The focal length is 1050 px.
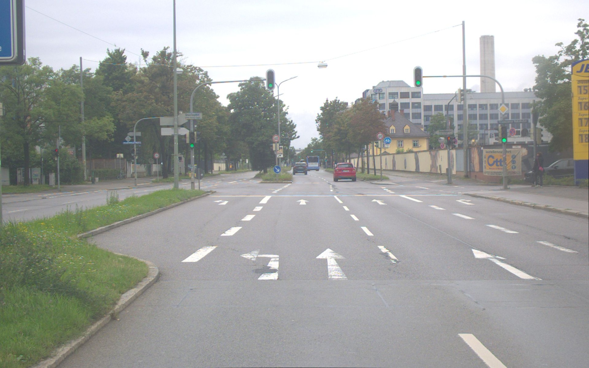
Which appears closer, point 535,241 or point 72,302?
point 72,302

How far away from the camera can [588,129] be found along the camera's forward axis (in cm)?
4936

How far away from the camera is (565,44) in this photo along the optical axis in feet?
180

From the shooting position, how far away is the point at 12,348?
7676 mm

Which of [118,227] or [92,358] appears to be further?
[118,227]

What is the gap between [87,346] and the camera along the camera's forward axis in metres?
8.52

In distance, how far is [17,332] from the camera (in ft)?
27.3

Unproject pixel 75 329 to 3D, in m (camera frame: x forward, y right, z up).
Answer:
(8.83, -1.82, -1.25)

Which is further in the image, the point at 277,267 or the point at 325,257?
the point at 325,257

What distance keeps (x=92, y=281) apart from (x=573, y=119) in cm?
4439

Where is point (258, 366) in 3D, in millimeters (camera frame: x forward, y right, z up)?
(8031, -262, -1410)

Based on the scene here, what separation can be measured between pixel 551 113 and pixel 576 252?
3733 cm

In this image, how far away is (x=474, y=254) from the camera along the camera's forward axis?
697 inches

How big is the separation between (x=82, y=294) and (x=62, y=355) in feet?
6.09

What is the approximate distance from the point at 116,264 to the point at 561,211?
20572 mm

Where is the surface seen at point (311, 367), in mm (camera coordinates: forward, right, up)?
(8062, 145, -1425)

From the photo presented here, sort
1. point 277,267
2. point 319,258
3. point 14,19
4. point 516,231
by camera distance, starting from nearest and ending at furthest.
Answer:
point 14,19 < point 277,267 < point 319,258 < point 516,231

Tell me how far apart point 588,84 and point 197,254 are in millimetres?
35606

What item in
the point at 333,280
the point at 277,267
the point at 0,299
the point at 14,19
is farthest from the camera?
the point at 277,267

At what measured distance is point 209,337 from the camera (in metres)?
9.26

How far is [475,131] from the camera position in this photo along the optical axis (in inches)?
3005

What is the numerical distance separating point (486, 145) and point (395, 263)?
55610 millimetres

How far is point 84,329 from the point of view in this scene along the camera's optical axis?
29.4 feet
